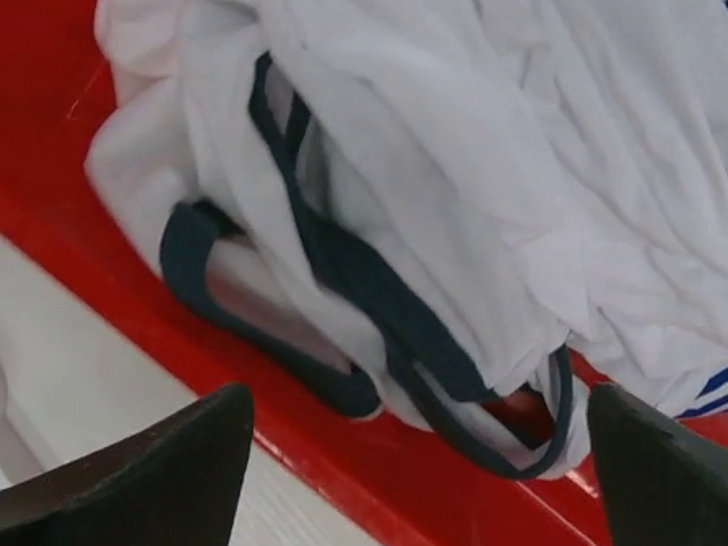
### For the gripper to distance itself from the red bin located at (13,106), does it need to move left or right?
Right

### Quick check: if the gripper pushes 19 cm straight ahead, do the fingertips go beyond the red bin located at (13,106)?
Yes

